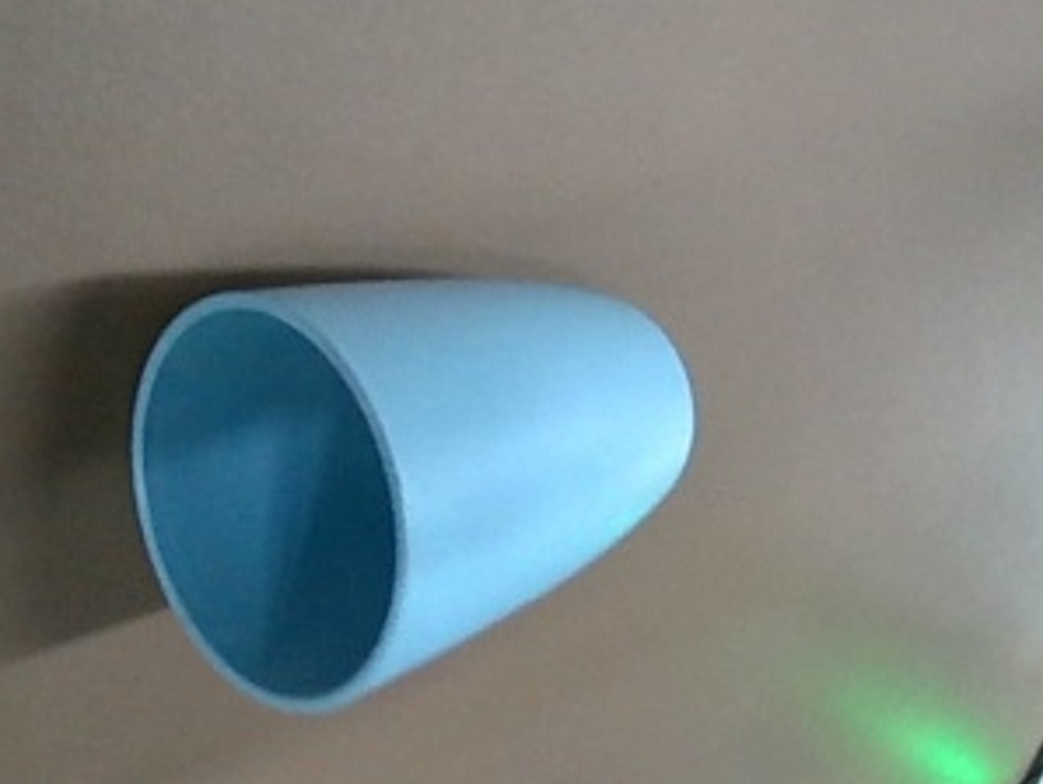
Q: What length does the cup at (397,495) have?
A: It comes to about 11.5 centimeters.
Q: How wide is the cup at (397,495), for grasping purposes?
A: I'd say 7.2 centimeters.
